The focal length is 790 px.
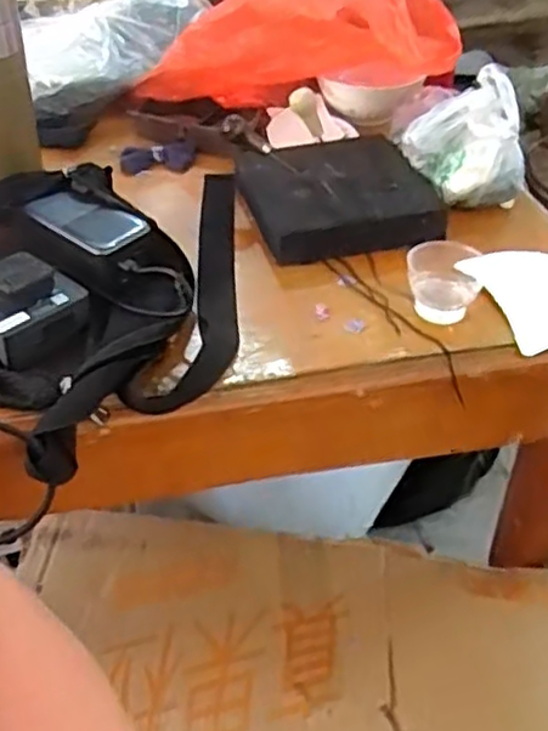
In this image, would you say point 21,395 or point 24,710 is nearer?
point 24,710

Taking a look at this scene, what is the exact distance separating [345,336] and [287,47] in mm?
347

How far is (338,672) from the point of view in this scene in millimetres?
688

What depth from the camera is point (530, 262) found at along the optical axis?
2.100 feet

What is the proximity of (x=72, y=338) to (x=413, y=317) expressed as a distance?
253mm

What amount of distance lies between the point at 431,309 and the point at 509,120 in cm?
17.9

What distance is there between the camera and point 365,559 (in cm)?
77.7

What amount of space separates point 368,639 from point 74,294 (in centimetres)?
38.9

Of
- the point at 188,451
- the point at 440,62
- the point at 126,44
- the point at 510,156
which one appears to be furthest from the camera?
the point at 126,44

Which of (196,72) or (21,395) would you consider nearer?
(21,395)

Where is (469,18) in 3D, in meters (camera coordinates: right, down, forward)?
(0.285, -0.508, 1.143)

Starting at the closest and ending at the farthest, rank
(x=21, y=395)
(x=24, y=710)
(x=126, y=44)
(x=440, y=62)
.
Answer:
(x=24, y=710) → (x=21, y=395) → (x=440, y=62) → (x=126, y=44)

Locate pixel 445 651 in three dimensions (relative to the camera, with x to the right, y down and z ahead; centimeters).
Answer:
(14.0, 23.7, 70.7)

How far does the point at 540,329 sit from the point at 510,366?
0.118ft

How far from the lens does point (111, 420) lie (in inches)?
20.70

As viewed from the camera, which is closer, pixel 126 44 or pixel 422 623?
pixel 422 623

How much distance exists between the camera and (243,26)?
75.4 centimetres

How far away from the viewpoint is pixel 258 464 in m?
0.61

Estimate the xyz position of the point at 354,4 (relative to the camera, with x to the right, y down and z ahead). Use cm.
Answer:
(7.4, -33.0, 70.2)

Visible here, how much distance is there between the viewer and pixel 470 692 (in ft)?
2.25

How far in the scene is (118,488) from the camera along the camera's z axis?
23.24 inches

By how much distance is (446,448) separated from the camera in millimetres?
650

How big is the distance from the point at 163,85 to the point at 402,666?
60.2 cm
